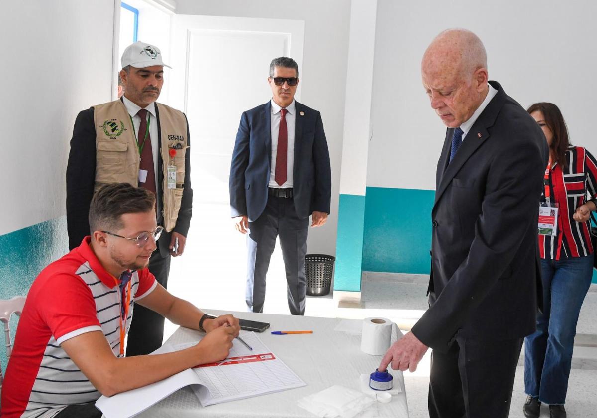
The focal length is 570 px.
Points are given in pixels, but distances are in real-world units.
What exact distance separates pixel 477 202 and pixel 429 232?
3789mm

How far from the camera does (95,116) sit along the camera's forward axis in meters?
2.62

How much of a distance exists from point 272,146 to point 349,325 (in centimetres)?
199

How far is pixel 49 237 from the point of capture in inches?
109

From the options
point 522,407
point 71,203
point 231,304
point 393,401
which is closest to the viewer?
point 393,401

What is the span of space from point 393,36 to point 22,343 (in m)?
4.45

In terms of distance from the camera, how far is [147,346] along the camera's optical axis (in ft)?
9.29

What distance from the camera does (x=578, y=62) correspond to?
17.0 ft

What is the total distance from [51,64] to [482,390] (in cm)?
226

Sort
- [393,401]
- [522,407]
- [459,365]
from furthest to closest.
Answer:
1. [522,407]
2. [459,365]
3. [393,401]

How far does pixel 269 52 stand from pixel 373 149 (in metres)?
1.31

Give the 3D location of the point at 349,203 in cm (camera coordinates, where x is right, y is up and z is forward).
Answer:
(42, 5, 467)

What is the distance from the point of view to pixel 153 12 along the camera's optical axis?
4941 millimetres

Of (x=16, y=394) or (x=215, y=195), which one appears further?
(x=215, y=195)

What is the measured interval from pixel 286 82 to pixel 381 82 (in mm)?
1850

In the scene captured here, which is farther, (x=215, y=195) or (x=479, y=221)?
(x=215, y=195)

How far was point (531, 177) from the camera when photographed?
1.61m

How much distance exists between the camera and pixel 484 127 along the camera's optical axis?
1.71 metres

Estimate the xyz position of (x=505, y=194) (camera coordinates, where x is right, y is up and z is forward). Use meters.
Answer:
(0.58, 0.04, 1.61)

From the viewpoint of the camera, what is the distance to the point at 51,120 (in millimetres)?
2670

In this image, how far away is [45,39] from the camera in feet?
8.37

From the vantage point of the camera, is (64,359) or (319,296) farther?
(319,296)

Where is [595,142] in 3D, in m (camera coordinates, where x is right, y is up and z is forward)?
(2.73, 0.62, 5.26)
